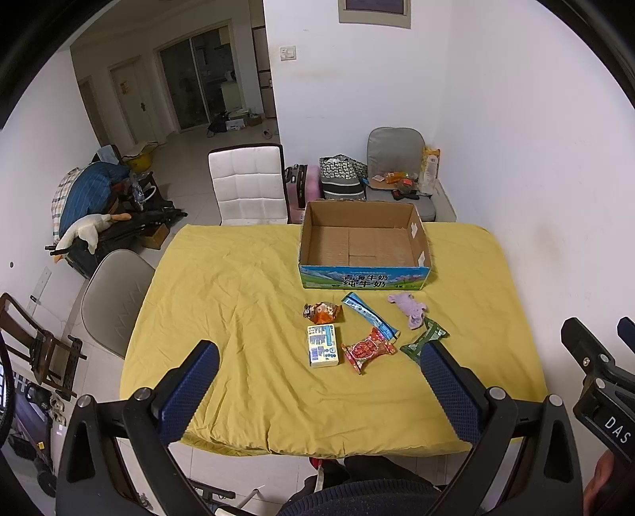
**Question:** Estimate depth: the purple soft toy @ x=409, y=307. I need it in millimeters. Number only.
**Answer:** 667

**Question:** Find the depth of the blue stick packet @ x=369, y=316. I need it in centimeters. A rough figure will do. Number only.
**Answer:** 68

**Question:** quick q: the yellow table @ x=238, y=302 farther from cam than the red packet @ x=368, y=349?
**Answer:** yes

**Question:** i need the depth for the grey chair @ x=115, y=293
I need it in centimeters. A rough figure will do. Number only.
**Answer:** 75

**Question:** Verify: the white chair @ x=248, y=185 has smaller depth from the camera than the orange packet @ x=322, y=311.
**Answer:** no

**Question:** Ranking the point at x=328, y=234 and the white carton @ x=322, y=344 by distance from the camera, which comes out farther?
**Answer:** point at x=328, y=234

